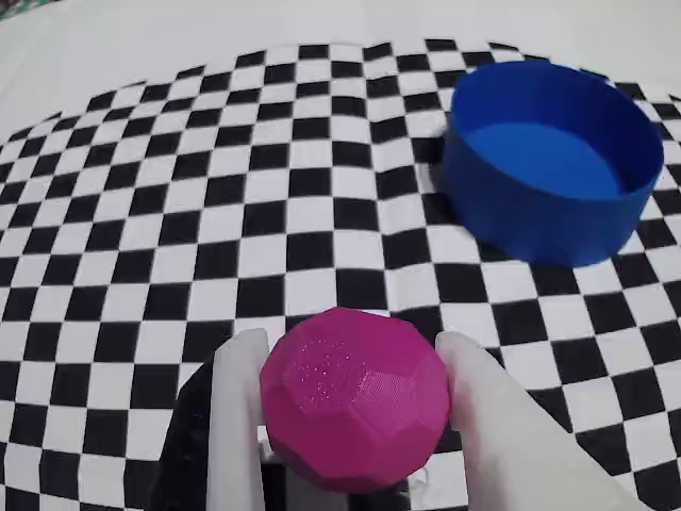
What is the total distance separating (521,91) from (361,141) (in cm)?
8.7

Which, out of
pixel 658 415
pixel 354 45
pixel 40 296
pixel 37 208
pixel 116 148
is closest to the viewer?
pixel 658 415

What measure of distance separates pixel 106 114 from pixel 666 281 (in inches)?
12.74

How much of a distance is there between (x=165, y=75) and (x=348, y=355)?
306mm

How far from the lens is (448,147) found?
247mm

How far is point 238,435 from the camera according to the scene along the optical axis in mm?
85

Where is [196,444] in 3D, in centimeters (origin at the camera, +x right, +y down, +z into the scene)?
(-2.9, 3.0, 8.1)

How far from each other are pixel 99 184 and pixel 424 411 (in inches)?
9.54

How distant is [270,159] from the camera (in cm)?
27.7

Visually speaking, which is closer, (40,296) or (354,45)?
(40,296)

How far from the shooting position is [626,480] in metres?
0.17

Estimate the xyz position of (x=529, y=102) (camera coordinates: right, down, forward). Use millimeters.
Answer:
(77, -78, 290)

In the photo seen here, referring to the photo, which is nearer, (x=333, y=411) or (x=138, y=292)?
(x=333, y=411)

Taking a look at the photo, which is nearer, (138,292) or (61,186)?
(138,292)

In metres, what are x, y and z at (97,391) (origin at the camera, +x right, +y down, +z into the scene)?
(-0.111, 0.055, 0.196)

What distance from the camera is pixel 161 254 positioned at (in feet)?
0.80

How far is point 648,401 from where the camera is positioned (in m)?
0.19

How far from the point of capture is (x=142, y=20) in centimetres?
40.1

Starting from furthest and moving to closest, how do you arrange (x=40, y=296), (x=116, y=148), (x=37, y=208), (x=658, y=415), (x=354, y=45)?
(x=354, y=45) → (x=116, y=148) → (x=37, y=208) → (x=40, y=296) → (x=658, y=415)

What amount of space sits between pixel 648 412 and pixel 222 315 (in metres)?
0.17

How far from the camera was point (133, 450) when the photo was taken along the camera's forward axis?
0.597ft

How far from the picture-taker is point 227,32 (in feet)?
1.22

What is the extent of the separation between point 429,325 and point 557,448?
0.14 m
